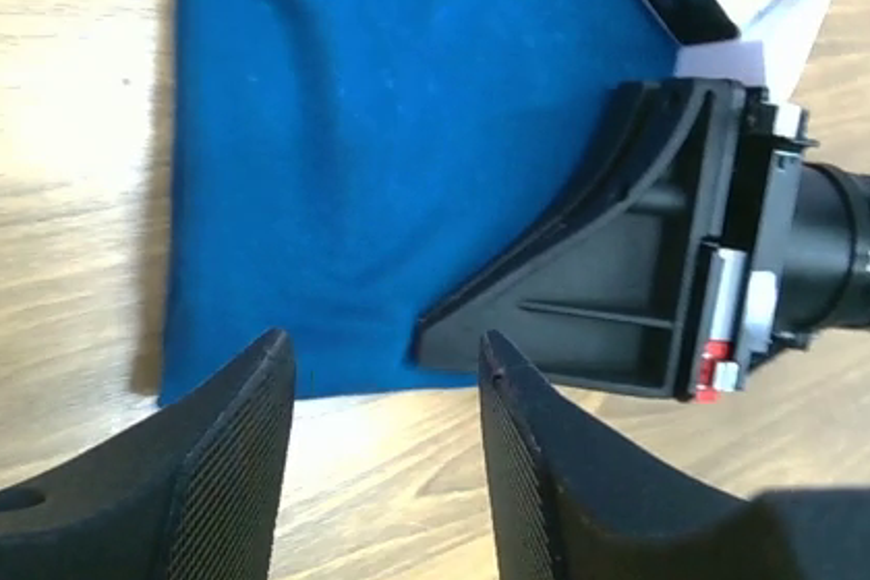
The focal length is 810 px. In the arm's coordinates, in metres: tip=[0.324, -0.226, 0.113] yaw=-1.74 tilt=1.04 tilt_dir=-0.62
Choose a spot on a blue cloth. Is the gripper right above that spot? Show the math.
Blue cloth: at (413, 21)
Going straight down, the gripper lands at: (198, 320)
Error right in the picture ≈ 0.068 m
Error up in the picture ≈ 0.092 m
Picture right, in the arm's axes = (cos(yaw), sin(yaw)) = (cos(-1.74), sin(-1.74)) = (-0.168, -0.986)
Picture up, in the arm's axes = (-sin(yaw), cos(yaw)) = (0.986, -0.168)
Move = error right · picture right + error up · picture up = 0.068 · (-0.168, -0.986) + 0.092 · (0.986, -0.168) = (0.079, -0.083) m
New position = tip + move = (0.324, -0.226) + (0.079, -0.083) = (0.403, -0.309) m
Distance to move = √(0.079² + (-0.083)²) = 0.115 m
Lined up (within 0.02 m)? 0.115 ≥ 0.02, so no
